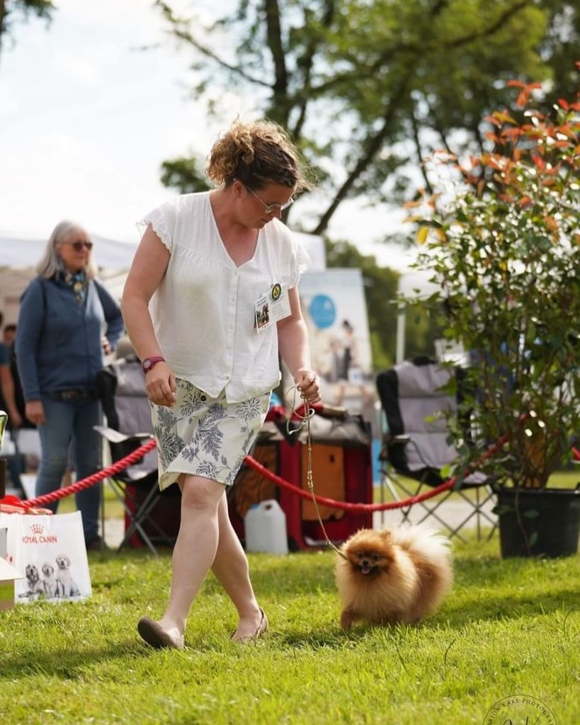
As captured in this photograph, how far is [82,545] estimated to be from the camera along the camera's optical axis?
4.99m

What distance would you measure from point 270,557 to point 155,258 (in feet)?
10.7

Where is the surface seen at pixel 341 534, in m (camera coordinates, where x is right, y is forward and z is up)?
(0.34, 7.27, -1.12)

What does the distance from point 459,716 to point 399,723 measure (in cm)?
15

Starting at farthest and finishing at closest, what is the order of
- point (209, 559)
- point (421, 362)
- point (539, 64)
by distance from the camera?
point (539, 64), point (421, 362), point (209, 559)

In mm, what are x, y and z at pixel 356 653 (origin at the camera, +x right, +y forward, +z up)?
(211, 3523, -923)

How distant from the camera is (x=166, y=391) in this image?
3.42 meters

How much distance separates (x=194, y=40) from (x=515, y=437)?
11968 millimetres

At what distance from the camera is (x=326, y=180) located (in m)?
19.7

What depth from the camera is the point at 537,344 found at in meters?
5.94

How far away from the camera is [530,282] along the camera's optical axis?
5973mm

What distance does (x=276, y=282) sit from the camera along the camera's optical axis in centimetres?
383

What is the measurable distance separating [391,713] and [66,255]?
14.4ft

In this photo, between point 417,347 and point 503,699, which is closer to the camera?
point 503,699

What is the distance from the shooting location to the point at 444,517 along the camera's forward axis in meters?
9.51

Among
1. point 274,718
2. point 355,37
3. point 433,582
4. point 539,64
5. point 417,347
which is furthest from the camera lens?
point 417,347

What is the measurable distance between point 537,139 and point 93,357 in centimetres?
286

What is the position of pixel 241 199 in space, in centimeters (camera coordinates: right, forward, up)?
(-16, 368, 54)

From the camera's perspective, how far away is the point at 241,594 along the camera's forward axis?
390 cm

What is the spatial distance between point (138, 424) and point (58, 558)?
233 centimetres

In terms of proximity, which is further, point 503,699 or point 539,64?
point 539,64

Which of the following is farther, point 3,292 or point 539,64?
point 539,64

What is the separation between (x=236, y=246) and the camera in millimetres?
3766
